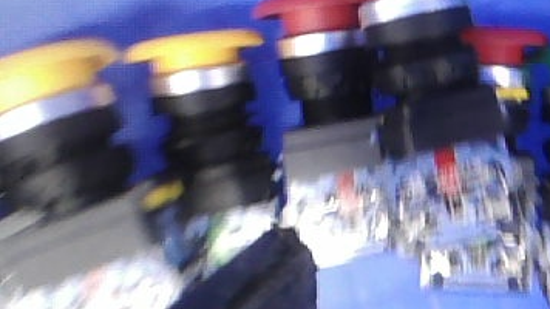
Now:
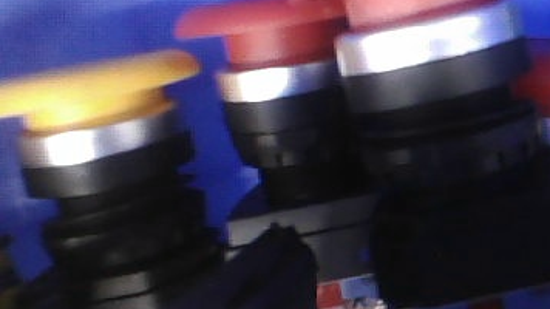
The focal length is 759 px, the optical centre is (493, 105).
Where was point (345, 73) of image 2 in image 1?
[363, 25]
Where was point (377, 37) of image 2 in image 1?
[384, 1]
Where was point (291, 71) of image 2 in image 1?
[326, 36]
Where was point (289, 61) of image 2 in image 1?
[325, 29]
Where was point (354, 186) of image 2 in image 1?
[363, 112]
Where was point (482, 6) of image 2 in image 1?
out of view
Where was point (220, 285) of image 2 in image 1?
on the gripper
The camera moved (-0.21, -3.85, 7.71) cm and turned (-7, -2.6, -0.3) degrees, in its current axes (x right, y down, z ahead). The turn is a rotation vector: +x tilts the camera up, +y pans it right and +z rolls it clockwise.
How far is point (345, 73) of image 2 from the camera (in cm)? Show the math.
In image 1: (363, 25)
Lens distortion: small
Without the rotation = (363, 25) rotated by (7, 2.6, 0.3) degrees = (397, -70)
Parallax in y = -70 - 73 = -143 px
Pixels from centre = -70 - 105 = -175 px
Depth = (focal length * move down - pixels from centre * move ahead) / parallax = (759 * (-3.85) - (-175) * 7.71) / (-143) = (-2922.15 - (-1349.25)) / (-143) = -1572.9 / (-143) = 11.0 cm
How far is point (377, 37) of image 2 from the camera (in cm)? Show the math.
In image 1: (384, 1)
Lens distortion: small
Without the rotation = (384, 1) rotated by (7, 2.6, 0.3) degrees = (418, -95)
Parallax in y = -95 - 37 = -132 px
Pixels from centre = -95 - 105 = -200 px
Depth = (focal length * move down - pixels from centre * move ahead) / parallax = (759 * (-3.85) - (-200) * 7.71) / (-132) = (-2922.15 - (-1542)) / (-132) = -1380.15 / (-132) = 10.5 cm
